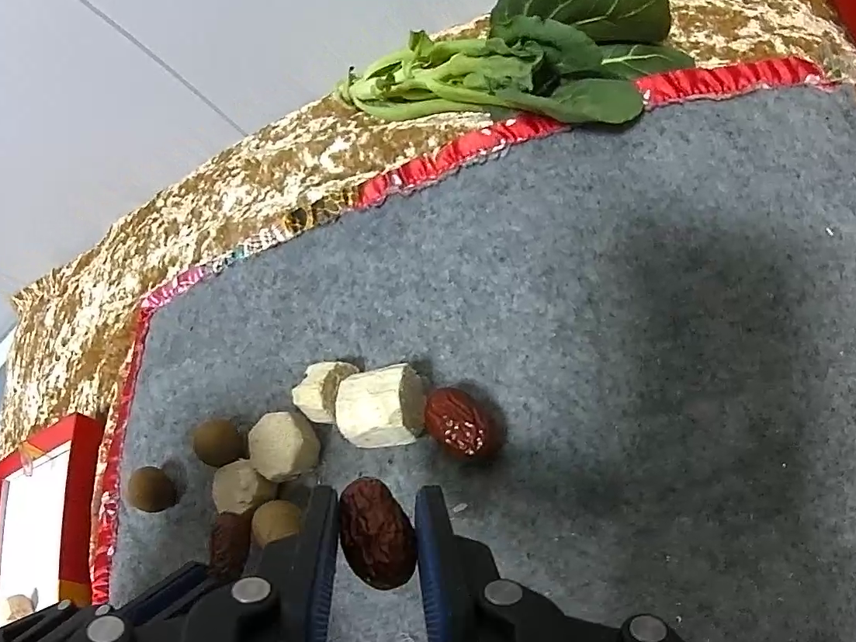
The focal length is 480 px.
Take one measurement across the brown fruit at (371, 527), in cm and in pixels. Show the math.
Physical span ≈ 2.8 cm
Edge pixels: (350, 484), (400, 585)
Span in the image = √((400 − 350)² + (585 − 484)²) = 113 px
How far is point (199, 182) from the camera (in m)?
0.324
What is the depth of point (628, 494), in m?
0.123
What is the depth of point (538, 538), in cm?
13.3
